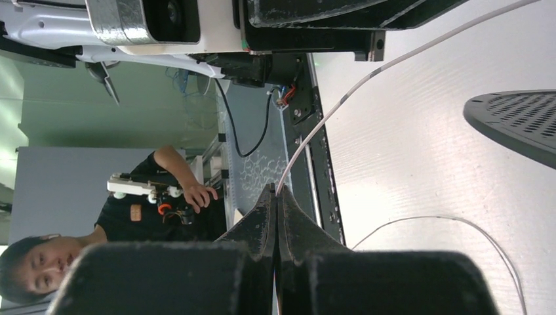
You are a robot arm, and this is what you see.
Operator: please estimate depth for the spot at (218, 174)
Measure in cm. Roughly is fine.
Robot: 96 centimetres
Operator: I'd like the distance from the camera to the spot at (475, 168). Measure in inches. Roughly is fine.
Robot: 10 inches
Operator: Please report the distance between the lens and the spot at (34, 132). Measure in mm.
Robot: 1855 millimetres
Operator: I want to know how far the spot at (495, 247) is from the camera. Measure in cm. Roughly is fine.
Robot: 24 centimetres
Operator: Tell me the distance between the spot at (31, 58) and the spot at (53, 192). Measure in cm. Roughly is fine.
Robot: 186 centimetres
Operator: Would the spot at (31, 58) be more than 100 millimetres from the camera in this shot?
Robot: yes
